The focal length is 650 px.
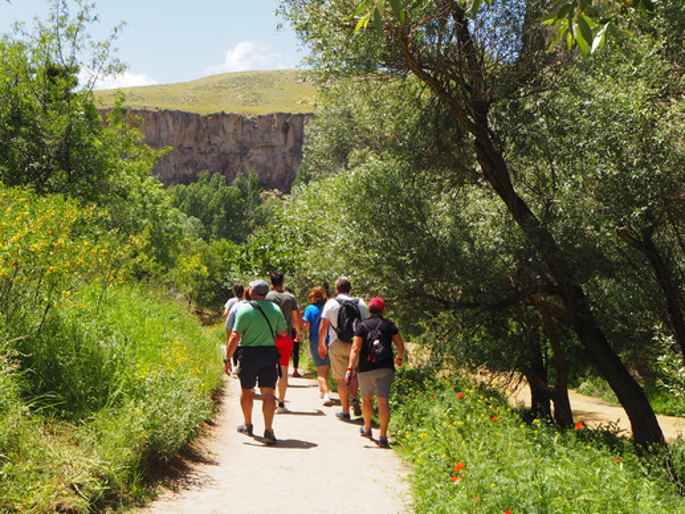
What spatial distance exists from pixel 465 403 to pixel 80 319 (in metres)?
4.57

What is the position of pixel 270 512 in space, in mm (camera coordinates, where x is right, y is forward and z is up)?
(-573, 5197, -2029)

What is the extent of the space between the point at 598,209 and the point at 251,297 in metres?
4.78

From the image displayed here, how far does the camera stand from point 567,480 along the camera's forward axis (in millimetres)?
4797

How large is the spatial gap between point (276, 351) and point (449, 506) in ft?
11.5

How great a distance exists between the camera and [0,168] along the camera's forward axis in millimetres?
15166

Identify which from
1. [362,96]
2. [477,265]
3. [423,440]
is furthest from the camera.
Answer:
[362,96]

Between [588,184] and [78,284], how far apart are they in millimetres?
6677

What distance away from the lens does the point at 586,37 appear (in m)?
3.46

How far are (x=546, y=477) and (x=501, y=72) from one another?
23.7ft

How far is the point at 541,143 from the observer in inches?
383

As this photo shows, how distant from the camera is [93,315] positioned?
313 inches

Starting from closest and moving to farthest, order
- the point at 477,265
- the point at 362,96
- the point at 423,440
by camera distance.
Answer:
the point at 423,440
the point at 477,265
the point at 362,96

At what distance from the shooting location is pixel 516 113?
1008 centimetres

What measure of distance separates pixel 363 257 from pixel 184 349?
121 inches

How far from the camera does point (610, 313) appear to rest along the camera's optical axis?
35.8 feet

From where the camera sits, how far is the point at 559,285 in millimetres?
9993

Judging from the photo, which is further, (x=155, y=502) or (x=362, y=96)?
(x=362, y=96)

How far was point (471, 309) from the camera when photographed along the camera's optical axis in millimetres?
10439

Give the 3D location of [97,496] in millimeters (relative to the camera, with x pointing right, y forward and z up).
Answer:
(-1857, 4856, -1812)

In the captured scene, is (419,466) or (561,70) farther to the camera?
(561,70)

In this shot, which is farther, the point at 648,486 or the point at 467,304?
the point at 467,304

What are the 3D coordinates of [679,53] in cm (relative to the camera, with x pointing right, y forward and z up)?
(495, 998, 301)
